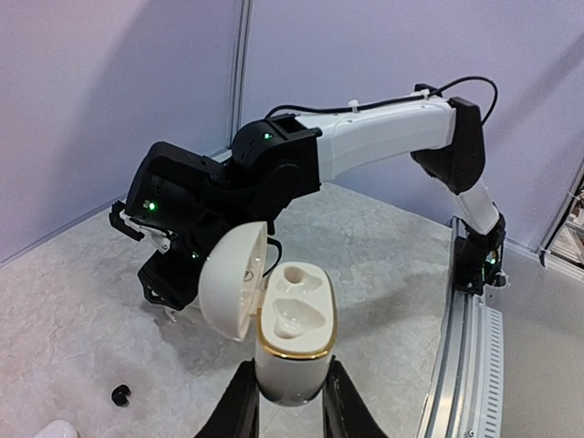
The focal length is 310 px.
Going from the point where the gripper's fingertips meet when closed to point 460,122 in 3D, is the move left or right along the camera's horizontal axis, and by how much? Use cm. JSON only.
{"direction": "right", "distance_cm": 19.5}

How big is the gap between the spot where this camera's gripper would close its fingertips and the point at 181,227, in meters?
0.192

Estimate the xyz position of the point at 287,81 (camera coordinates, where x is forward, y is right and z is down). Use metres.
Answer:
(0.856, -0.004, -0.390)

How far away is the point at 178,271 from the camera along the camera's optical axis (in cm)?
32.1

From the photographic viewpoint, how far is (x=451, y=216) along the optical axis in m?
0.789

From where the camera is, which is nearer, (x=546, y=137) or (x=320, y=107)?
(x=546, y=137)

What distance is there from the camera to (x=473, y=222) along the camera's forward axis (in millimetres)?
467

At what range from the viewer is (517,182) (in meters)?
0.655

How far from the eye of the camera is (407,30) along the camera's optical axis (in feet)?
2.097

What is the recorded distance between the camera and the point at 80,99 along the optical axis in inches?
19.38

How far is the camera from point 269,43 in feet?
2.709

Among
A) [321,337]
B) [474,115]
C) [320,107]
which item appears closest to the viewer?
[321,337]

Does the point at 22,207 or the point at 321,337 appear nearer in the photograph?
the point at 321,337

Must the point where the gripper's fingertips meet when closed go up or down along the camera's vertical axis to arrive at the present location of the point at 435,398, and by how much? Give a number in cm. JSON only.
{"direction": "down", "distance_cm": 19.8}

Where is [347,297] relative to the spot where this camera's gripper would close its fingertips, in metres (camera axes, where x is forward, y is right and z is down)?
(0.403, 0.095, 0.085)

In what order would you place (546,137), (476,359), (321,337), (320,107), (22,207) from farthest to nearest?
(320,107) > (546,137) > (22,207) > (476,359) > (321,337)

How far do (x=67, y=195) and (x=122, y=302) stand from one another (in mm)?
303

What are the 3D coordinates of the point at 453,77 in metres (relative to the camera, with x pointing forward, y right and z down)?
(0.637, 0.400, -0.336)

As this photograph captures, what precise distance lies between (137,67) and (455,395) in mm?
854

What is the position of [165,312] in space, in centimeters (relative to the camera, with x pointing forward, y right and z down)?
(42.0, -18.3, 14.4)

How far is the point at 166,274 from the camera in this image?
12.35 inches

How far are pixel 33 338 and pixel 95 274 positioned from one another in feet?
0.524

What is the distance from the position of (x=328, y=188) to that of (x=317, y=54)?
376 millimetres

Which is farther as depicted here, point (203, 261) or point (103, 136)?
point (103, 136)

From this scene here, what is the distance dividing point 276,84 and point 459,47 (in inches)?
20.76

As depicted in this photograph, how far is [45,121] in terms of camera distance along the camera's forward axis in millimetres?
438

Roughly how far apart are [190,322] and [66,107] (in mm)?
466
